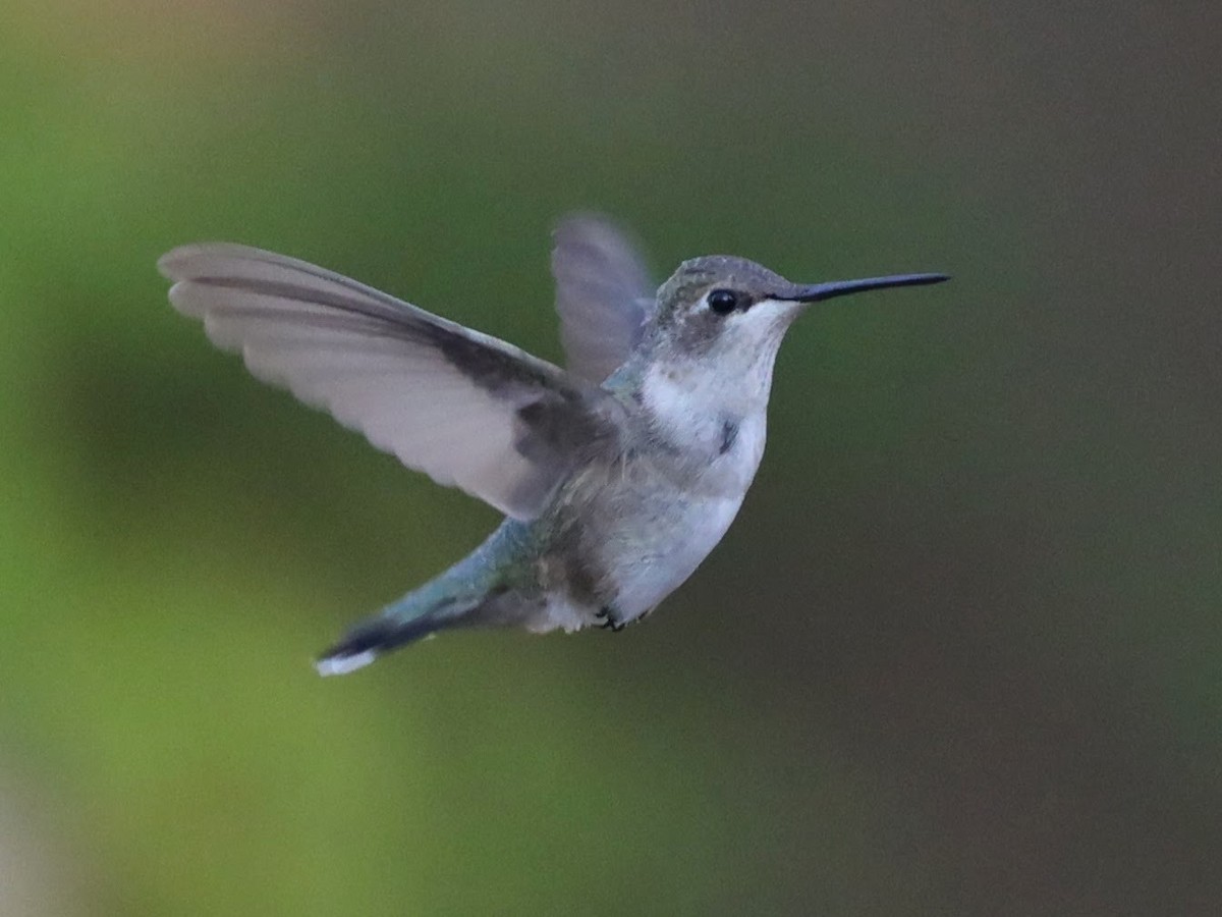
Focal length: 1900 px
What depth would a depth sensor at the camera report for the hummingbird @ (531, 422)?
190 mm
